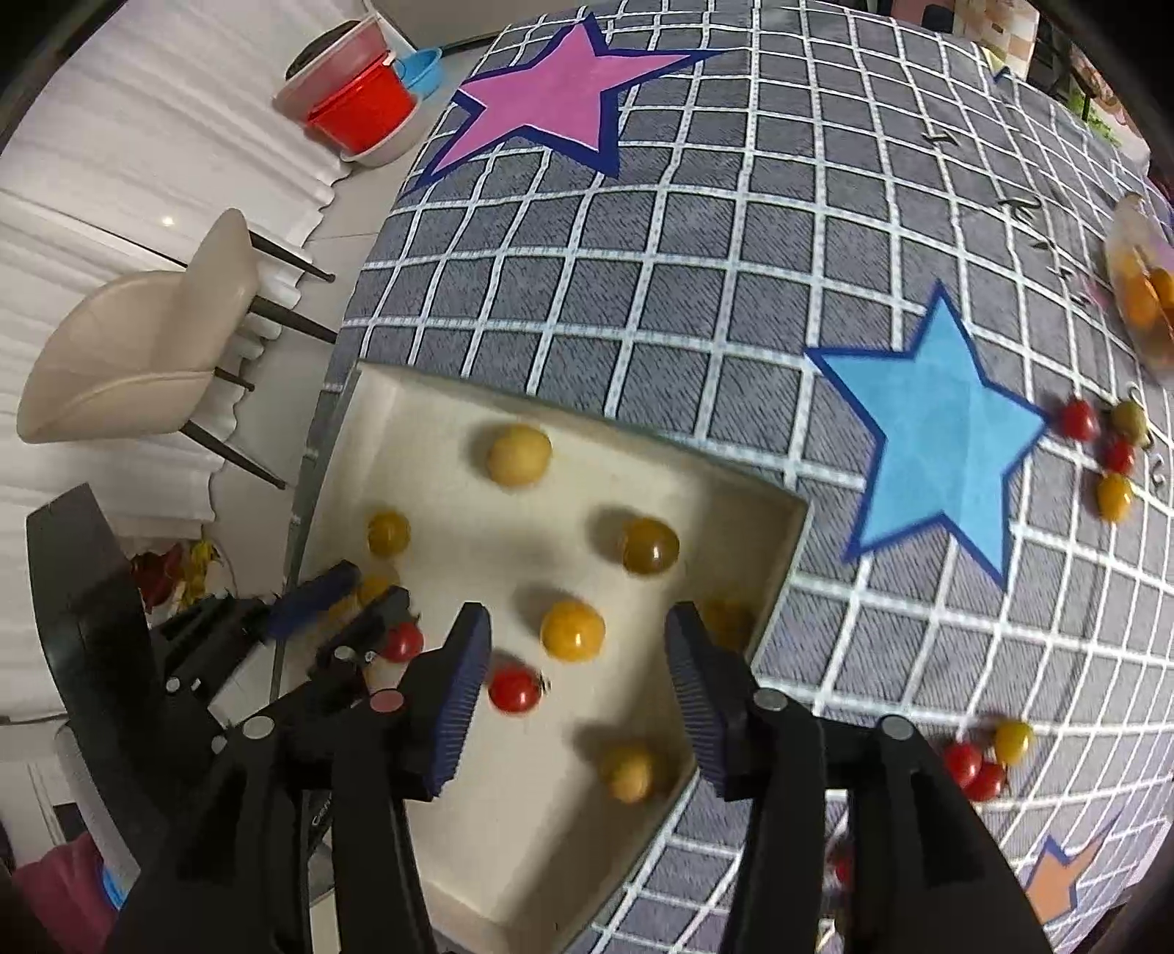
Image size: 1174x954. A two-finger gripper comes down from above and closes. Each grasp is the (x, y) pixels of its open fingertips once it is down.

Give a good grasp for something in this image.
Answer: [[376, 510], [419, 561]]

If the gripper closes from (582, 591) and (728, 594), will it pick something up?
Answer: No

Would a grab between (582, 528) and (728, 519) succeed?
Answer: No

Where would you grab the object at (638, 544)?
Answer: [[651, 489], [655, 603]]

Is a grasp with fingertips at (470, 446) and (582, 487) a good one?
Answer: Yes

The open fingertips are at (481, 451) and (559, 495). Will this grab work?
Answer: Yes

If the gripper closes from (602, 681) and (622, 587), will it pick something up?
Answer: No

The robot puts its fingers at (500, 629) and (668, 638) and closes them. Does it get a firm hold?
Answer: Yes

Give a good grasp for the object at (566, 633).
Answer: [[551, 578], [608, 677]]

